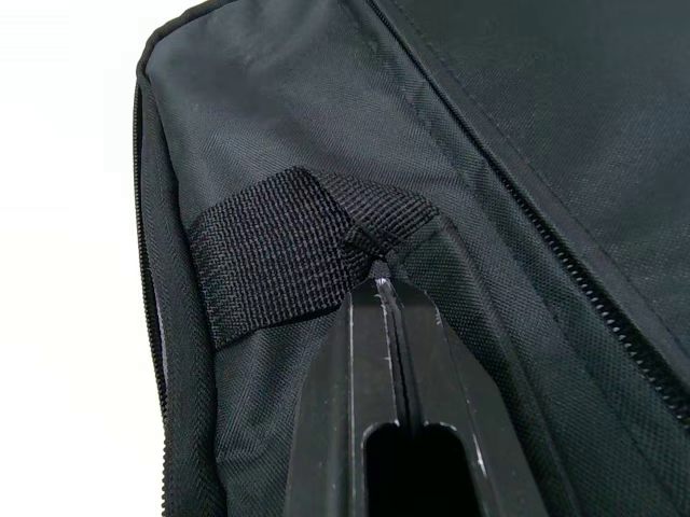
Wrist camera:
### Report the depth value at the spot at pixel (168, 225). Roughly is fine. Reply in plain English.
The depth is 128 mm.

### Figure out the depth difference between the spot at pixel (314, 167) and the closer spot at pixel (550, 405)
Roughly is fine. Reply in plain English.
About 42 mm.

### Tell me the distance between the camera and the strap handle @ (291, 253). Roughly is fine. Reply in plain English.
Roughly 108 mm from the viewpoint.

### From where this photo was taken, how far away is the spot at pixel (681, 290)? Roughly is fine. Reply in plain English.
It's about 86 mm away.

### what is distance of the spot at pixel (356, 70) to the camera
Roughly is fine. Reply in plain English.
Around 140 mm.

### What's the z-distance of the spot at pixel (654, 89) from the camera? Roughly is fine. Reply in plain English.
Around 117 mm.

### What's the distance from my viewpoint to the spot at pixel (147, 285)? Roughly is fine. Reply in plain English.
Maybe 126 mm.

